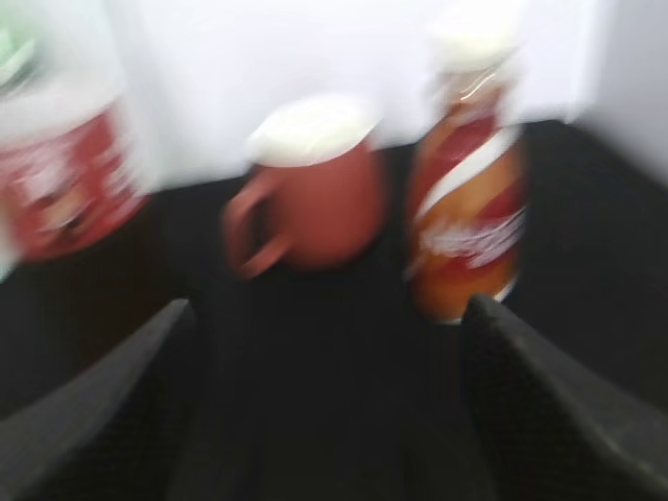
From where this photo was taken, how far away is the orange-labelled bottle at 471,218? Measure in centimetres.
about 18.5 cm
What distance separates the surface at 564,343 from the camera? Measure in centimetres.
about 21.1 cm
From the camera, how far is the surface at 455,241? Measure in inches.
about 7.5 in
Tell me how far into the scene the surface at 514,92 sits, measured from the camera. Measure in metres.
about 0.390 m
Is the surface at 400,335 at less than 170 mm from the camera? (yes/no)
no
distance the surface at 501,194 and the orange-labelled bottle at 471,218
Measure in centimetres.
about 1.4 cm
